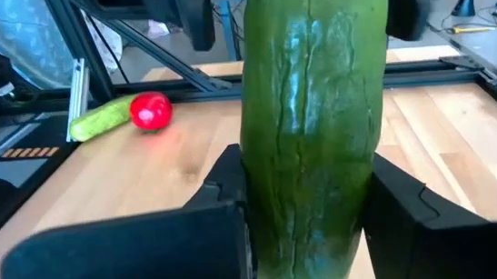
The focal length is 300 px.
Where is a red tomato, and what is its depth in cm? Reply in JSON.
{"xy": [152, 108], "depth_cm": 48.7}
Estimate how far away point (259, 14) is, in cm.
7.2
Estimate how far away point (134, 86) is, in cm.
61.8
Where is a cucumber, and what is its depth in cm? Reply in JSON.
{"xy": [315, 16], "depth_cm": 6.9}
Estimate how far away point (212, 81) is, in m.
0.568
